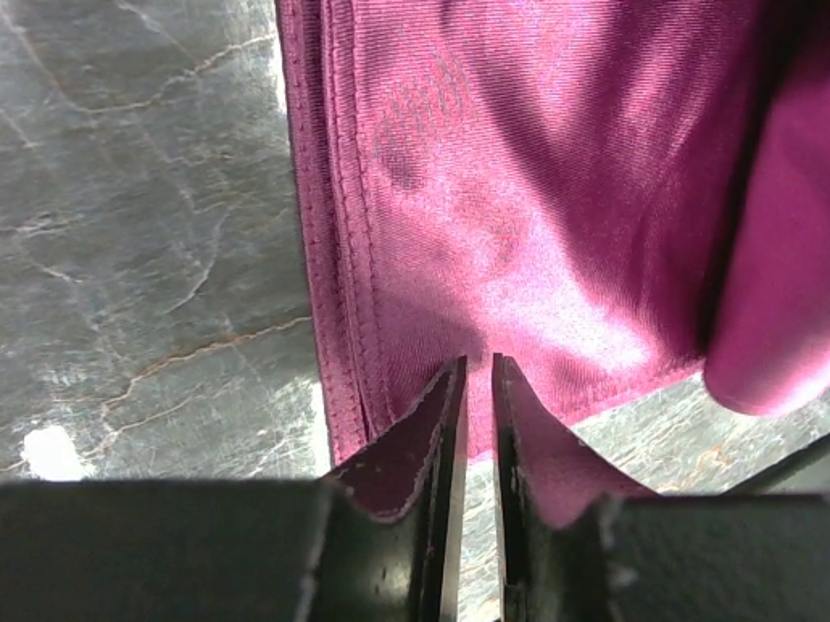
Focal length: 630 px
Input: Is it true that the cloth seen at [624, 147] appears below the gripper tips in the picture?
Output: no
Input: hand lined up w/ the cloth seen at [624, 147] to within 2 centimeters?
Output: no
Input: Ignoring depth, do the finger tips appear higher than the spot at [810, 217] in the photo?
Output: no
